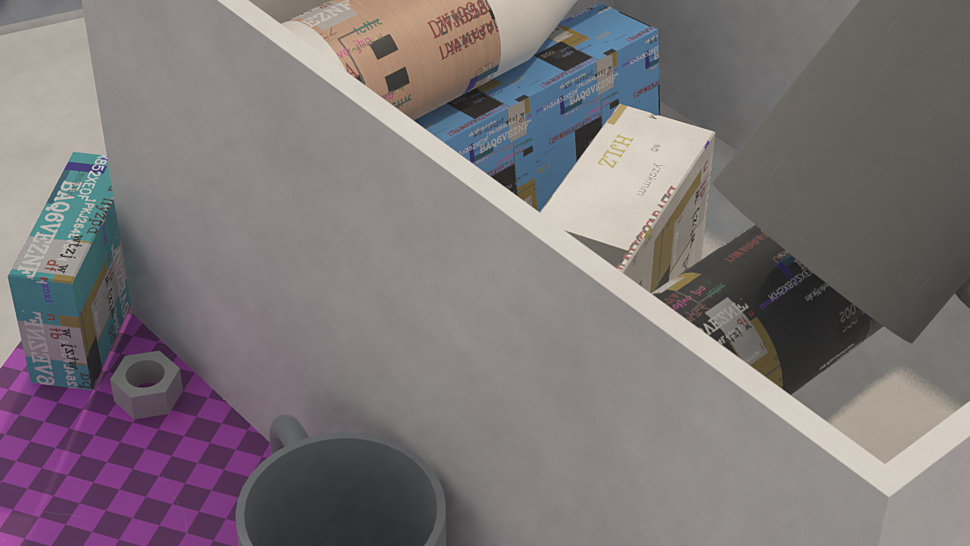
The estimated distance from the mug at (339, 493) to the box at (72, 279) is 15.4 cm.
From where the picture was taken, the nut at (146, 373) is about 82.3 cm away.
The range from the camera to the box at (72, 279) is 78.2 cm.
In this photo, of point (813, 388) and point (283, 207), the more distant one is point (813, 388).
In this photo, of point (364, 214) and point (739, 378), the more distant one is point (364, 214).
The image puts point (206, 292) at a depth of 78.2 cm.
